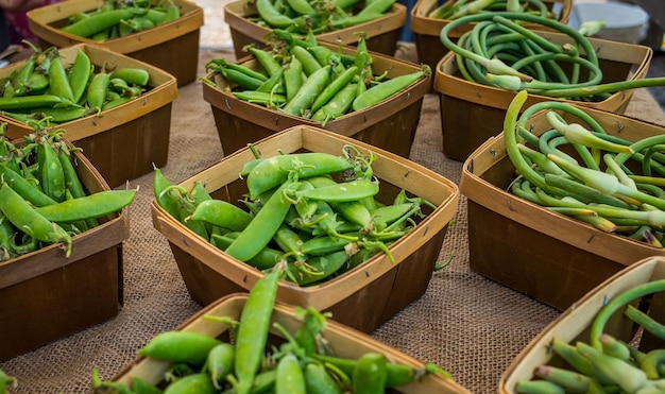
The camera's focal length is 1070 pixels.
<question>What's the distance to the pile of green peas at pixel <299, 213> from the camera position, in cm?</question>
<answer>65.1</answer>
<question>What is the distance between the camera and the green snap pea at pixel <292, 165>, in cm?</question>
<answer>67.2</answer>
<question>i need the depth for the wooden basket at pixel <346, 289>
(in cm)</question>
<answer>61.8</answer>
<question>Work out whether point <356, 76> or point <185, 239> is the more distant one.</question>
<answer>point <356, 76></answer>
